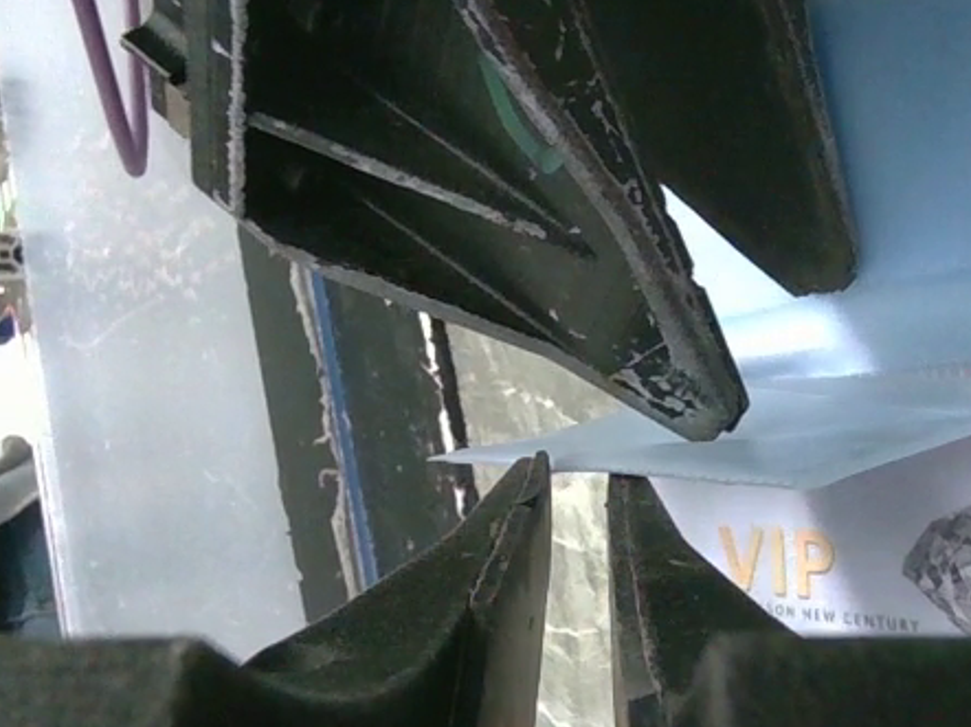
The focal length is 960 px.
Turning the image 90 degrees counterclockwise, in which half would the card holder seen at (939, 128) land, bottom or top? top
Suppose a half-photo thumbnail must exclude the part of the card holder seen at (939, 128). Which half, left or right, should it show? left
